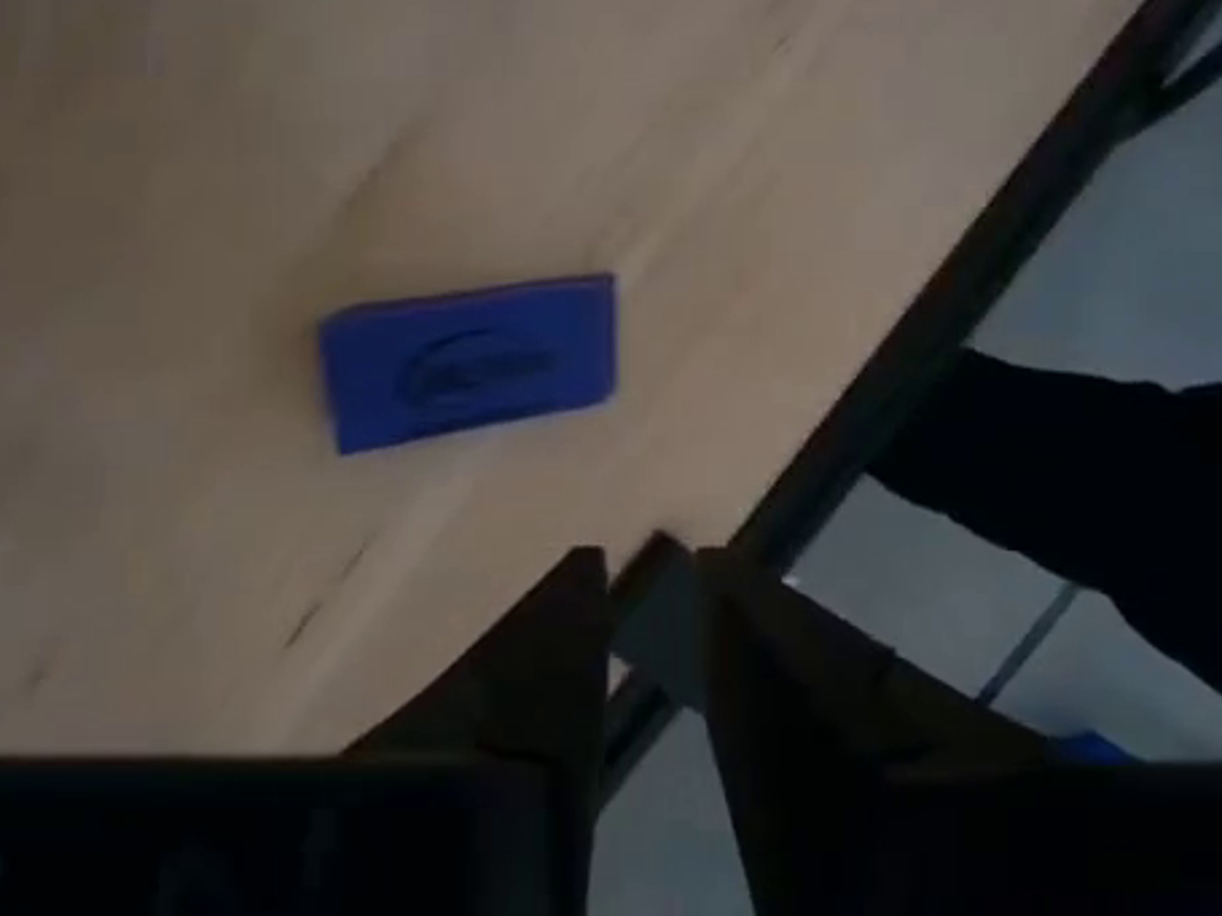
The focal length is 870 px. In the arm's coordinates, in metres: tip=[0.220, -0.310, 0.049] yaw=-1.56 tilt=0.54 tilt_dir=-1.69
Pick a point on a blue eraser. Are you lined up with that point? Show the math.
Blue eraser: at (471, 361)
Going straight down, the gripper lands at: (489, 448)
Gap right in the image ≈ -0.005 m
Gap up in the image ≈ 0.019 m
Image right, in the arm's axes = (cos(yaw), sin(yaw)) = (cos(-1.56), sin(-1.56)) = (0.011, -1.000)
Image up, in the arm's axes = (-sin(yaw), cos(yaw)) = (1.000, 0.011)
Move = gap right * image right + gap up * image up = -0.005 * (0.011, -1.000) + 0.019 * (1.000, 0.011) = (0.019, 0.005) m
New position = tip + move = (0.220, -0.310) + (0.019, 0.005) = (0.239, -0.305) m
Length of the move = sqrt(0.019^2 + 0.005^2) = 0.01965 m
Lined up (within 0.02 m)? 0.01965 < 0.02, so yes
